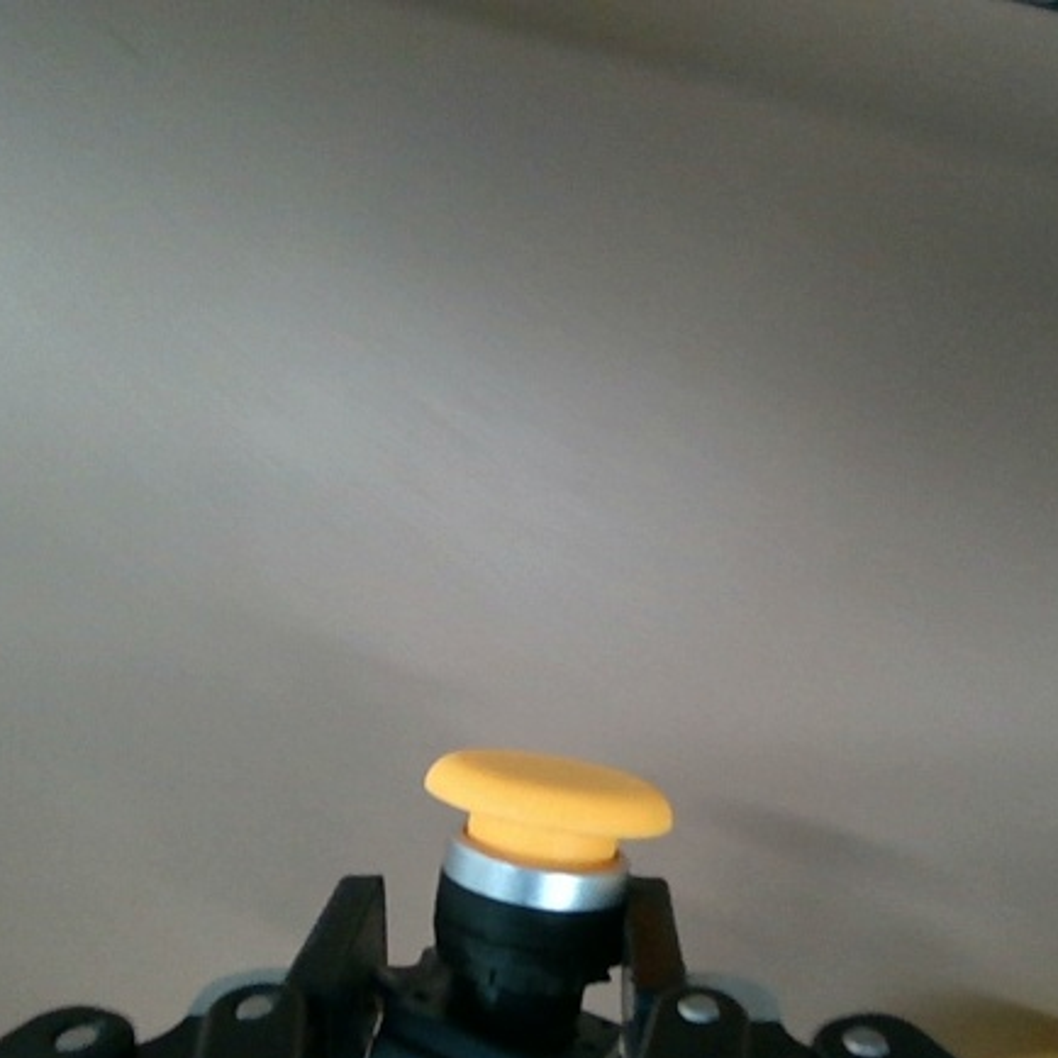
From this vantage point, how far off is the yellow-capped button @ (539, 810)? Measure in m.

0.140 m.

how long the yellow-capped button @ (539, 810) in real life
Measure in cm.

3.6 cm.

